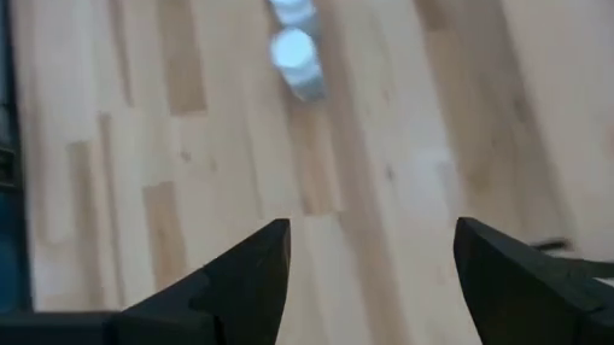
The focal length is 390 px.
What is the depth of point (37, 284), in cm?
44.1
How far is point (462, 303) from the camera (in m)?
0.404
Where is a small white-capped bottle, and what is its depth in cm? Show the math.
Position in the image: (293, 51)
Endpoints: (280, 70), (317, 59)
Apparent size = √((317 - 280)² + (70 - 59)²) = 39 px
Actual size ≈ 3.7 cm
Distance from the camera = focal length × actual size / apparent size = 390 × 3.7 / 39 = 37.0 cm
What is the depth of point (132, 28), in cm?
48.8
